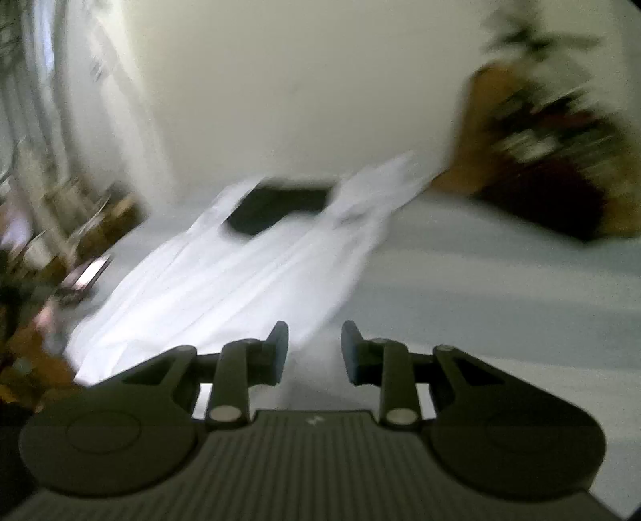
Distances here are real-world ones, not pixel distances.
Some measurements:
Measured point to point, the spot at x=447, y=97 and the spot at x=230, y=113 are 39.1 centimetres apart.
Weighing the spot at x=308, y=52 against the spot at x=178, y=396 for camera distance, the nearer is the spot at x=178, y=396.
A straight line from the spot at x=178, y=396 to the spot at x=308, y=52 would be 48.5 centimetres long.
